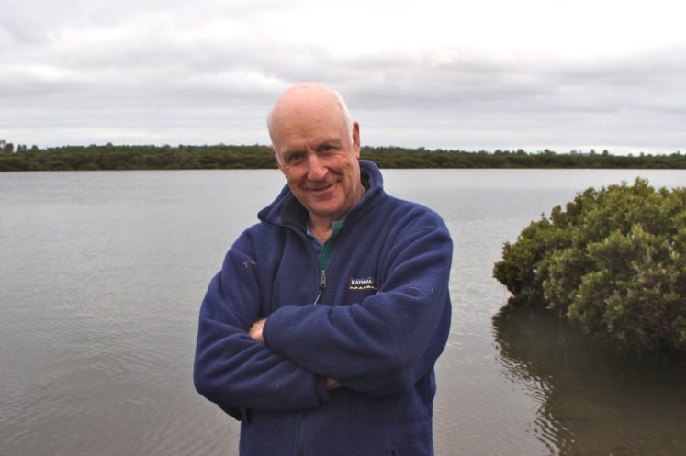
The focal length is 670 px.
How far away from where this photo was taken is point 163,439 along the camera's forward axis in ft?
19.1

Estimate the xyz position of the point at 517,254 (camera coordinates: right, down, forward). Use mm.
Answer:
(2471, 377, 9523)

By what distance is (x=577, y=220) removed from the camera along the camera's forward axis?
912cm

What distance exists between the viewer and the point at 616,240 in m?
6.64

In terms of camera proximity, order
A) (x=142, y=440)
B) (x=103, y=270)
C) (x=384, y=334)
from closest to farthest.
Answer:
(x=384, y=334) → (x=142, y=440) → (x=103, y=270)

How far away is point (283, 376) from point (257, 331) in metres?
0.23

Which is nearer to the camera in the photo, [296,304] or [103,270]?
[296,304]

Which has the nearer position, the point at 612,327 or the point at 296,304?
the point at 296,304

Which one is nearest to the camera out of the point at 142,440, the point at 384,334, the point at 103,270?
the point at 384,334

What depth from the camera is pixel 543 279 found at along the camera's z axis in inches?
353

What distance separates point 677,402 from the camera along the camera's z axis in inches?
241

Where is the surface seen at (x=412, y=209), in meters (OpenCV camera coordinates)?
(0.25, -0.07, 2.42)

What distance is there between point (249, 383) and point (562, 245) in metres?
7.24

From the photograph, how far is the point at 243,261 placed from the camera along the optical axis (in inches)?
98.2

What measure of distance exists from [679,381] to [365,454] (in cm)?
545

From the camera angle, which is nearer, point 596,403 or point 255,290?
point 255,290

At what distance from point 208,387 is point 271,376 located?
0.81 feet

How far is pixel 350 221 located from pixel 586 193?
7836mm

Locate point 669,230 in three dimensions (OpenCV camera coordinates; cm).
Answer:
(337, 3, 695)

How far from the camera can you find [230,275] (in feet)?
8.23

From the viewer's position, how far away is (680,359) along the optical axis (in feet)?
23.2

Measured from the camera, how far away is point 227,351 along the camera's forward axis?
7.68ft

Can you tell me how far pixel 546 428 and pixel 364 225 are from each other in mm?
4030
